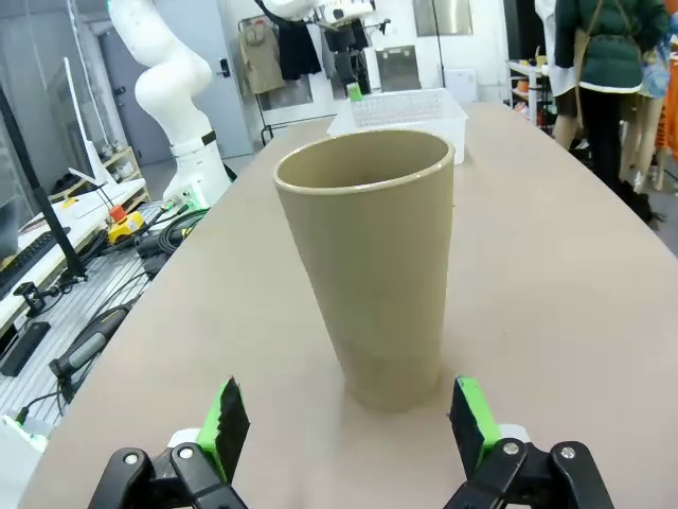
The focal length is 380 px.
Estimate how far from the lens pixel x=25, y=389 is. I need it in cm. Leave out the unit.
49.3
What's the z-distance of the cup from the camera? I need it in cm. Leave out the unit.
16.3
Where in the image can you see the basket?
x=408, y=105
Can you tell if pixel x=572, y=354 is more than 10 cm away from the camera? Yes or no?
yes
